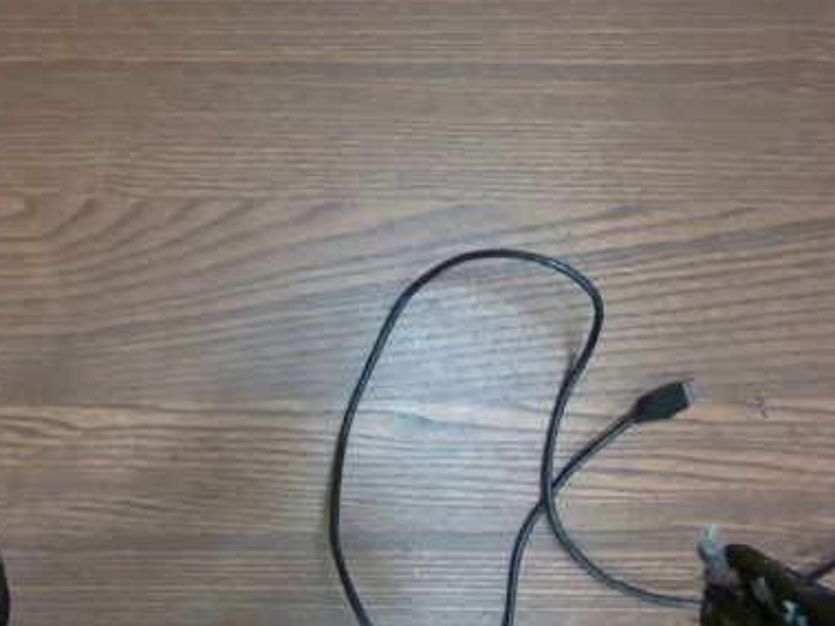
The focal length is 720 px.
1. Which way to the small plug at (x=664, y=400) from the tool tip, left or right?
Right, I think.
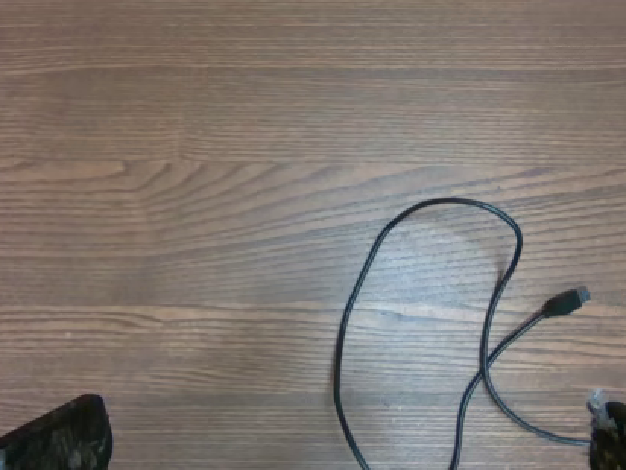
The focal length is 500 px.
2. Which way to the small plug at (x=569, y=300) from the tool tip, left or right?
Right, I think.
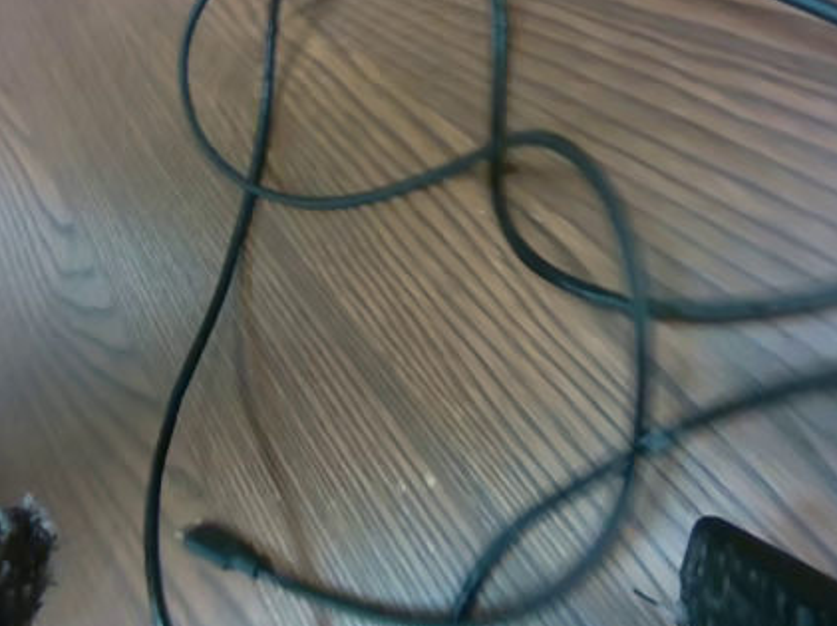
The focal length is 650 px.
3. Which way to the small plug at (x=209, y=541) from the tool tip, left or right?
Left, I think.
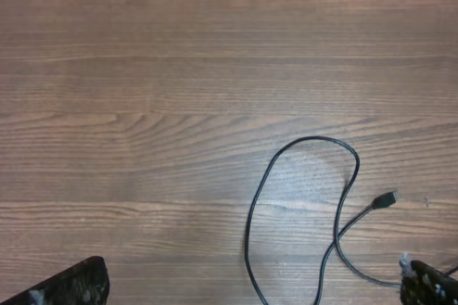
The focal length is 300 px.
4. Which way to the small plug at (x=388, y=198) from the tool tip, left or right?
Right, I think.
